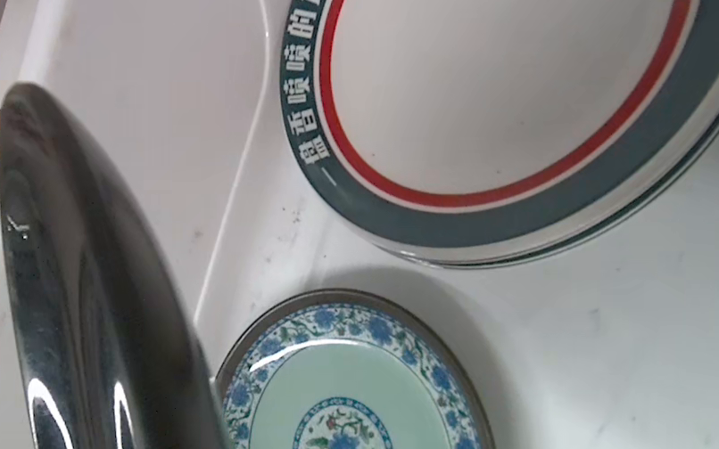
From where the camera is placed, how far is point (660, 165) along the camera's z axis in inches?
8.33

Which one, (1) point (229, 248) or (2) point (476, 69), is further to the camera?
(1) point (229, 248)

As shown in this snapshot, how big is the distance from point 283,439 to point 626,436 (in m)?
0.149

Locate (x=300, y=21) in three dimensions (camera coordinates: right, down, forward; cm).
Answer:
(-3.1, -8.9, 29.6)

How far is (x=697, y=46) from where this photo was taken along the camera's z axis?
218 mm

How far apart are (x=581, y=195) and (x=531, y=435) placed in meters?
0.088

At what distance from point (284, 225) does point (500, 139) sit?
118 mm

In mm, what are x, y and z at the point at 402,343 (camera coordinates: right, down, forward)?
(17, 50, 267)

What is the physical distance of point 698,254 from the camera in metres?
0.230

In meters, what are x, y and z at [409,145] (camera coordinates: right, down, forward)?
(0.018, -0.030, 0.268)

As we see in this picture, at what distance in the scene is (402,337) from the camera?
0.265m

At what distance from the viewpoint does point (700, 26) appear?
0.220 metres

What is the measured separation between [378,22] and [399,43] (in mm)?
15

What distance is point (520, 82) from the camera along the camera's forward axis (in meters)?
0.253

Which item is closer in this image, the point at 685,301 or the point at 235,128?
the point at 685,301

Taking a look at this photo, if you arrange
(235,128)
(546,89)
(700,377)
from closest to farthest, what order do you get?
(700,377) → (546,89) → (235,128)

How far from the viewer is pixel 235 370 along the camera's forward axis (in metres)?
0.299

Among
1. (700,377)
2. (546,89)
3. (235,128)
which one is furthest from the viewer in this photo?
(235,128)

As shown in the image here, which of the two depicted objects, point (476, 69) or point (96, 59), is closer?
point (96, 59)

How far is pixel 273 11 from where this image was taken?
0.967ft

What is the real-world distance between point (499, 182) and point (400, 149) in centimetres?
4.5

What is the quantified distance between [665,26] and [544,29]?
40 mm

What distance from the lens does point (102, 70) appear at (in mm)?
229
